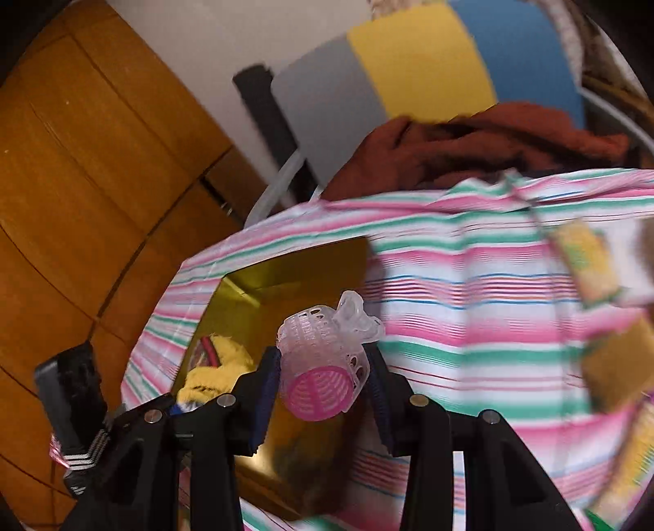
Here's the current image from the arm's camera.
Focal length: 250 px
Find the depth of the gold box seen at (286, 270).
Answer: 35.6 centimeters
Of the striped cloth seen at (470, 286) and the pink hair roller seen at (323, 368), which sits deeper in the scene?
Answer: The striped cloth
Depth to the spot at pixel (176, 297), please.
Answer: 65.4 centimeters
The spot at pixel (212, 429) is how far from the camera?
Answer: 6.0 centimeters
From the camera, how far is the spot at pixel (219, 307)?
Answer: 39.0 centimeters
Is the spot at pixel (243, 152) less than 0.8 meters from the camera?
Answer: No
